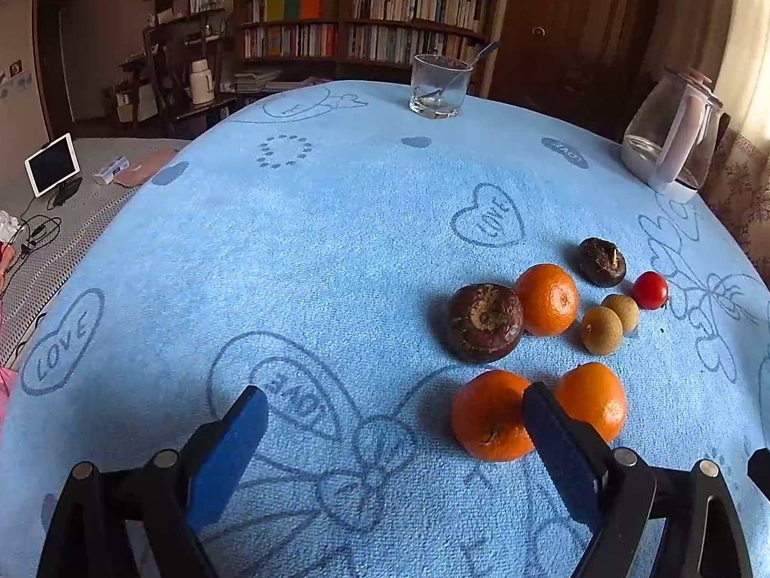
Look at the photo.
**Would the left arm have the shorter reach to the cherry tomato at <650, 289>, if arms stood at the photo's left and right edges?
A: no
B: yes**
A

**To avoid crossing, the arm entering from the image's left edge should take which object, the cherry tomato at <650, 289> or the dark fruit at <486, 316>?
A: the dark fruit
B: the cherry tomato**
A

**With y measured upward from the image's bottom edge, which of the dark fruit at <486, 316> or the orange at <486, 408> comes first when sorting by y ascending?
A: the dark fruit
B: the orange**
B

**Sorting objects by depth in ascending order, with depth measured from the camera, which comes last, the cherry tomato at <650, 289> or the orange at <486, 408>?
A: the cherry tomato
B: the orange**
A

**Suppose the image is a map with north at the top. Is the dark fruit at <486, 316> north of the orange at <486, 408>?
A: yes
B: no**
A

